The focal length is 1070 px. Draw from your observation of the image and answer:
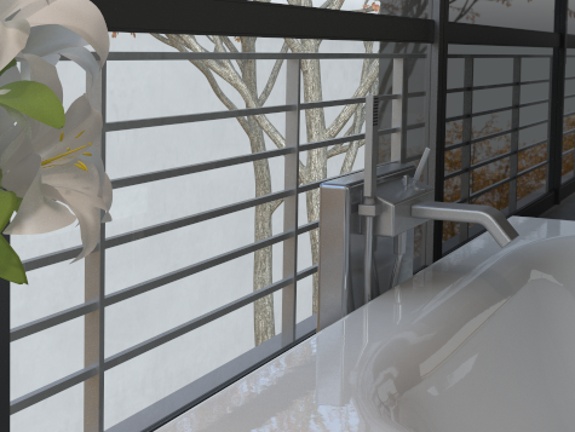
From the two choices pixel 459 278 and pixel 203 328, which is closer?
pixel 459 278

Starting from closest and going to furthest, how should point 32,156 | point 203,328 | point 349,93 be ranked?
point 32,156
point 203,328
point 349,93

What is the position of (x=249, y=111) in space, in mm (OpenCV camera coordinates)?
(-180, -503, 5184)

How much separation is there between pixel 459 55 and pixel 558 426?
2248 millimetres

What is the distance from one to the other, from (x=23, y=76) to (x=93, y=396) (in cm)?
321

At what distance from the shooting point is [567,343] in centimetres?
247

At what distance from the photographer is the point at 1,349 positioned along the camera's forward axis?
1957mm

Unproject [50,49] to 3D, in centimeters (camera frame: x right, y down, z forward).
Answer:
(-25, -18, 114)

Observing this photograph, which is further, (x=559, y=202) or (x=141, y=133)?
(x=559, y=202)

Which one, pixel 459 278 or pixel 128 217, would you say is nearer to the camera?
pixel 459 278

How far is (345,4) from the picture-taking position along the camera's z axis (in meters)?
4.62

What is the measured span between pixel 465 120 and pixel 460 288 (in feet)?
7.26

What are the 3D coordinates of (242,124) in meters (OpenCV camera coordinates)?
(-0.72, -1.49, 17.41)

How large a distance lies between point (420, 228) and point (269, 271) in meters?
10.5

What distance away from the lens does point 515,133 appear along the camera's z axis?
13.6 ft

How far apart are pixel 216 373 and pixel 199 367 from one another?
1.39 meters

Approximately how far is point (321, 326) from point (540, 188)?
2.31 m

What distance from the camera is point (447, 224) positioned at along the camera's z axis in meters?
4.32

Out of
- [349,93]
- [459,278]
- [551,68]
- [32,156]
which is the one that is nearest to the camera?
[32,156]

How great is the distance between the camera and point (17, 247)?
2929mm

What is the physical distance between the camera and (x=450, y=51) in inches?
166

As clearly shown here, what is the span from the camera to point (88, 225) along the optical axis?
1.07 m

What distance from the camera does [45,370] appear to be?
117 inches
